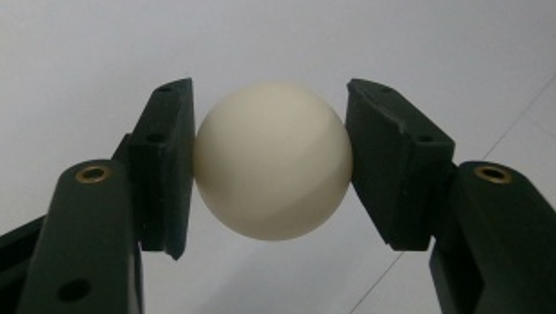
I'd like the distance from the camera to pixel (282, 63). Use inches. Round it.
10
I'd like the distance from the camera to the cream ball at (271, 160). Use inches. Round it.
4
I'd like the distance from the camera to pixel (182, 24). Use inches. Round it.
10
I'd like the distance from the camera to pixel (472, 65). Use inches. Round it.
11
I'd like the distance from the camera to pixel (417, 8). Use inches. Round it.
12
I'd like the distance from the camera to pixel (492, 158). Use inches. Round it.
10
